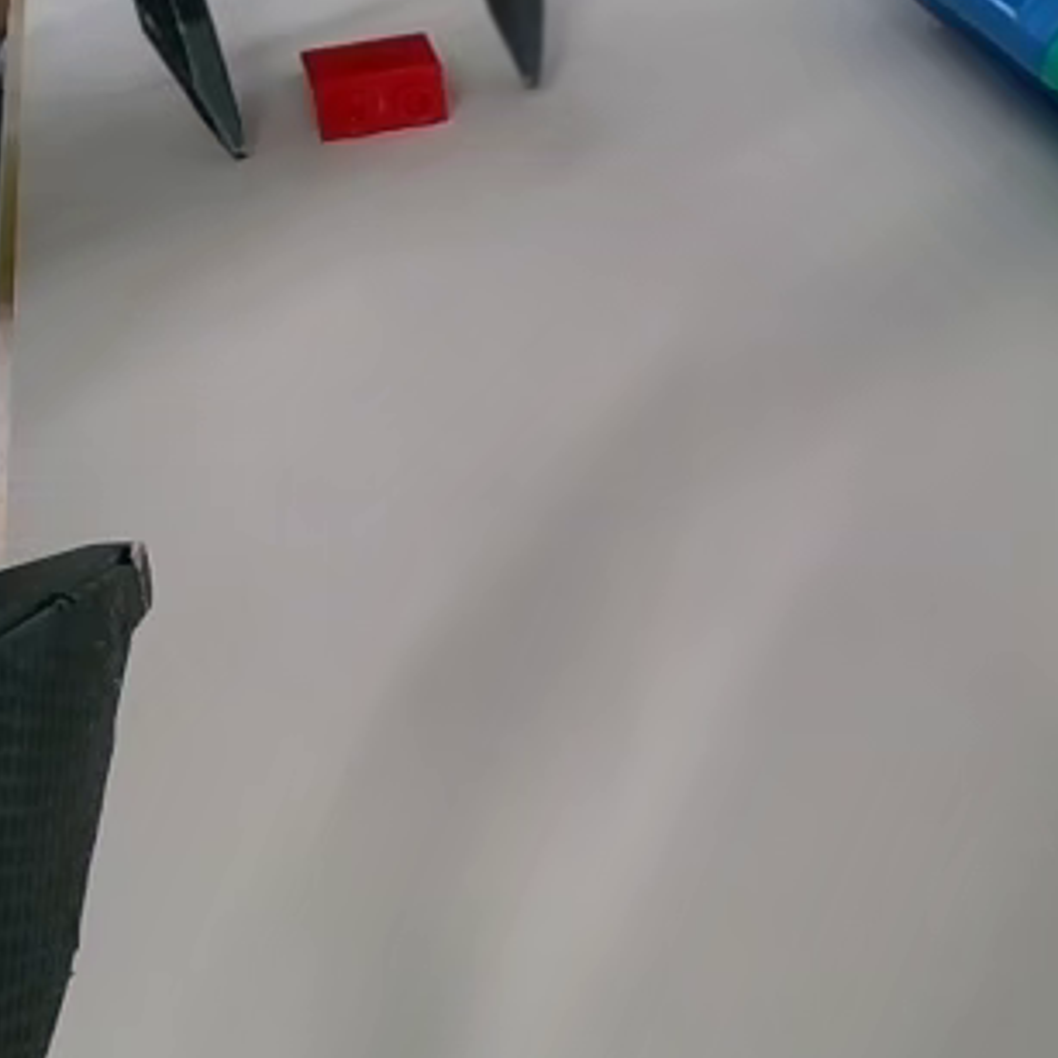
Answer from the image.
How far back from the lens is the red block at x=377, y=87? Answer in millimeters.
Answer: About 337 millimeters.
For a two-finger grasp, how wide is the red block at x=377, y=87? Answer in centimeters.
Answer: Best guess: 2.1 centimeters.
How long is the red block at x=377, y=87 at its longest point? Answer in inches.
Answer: I'd say 1.3 inches.
